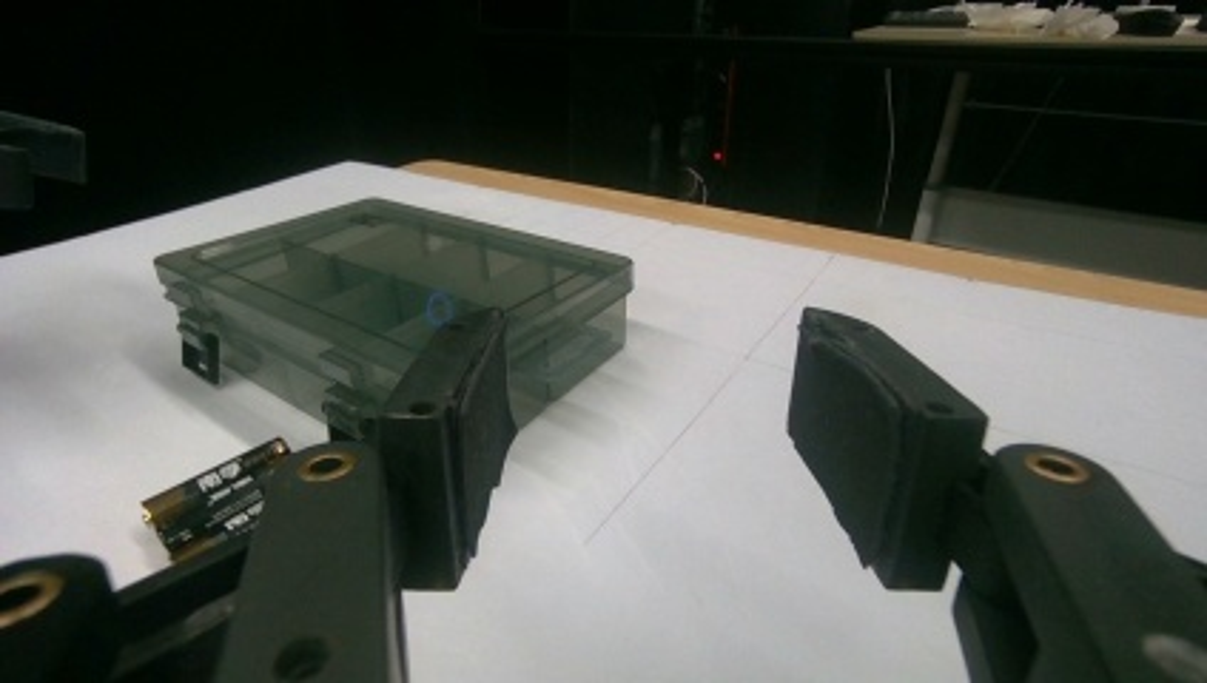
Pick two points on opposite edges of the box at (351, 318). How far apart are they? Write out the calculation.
True size ≈ 20.3 cm
Opposite edges: (183, 333), (626, 296)
Apparent size = √((626 - 183)² + (333 - 296)²) = 445 px
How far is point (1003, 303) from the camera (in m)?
0.34
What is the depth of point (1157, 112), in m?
1.33
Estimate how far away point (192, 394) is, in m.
0.29
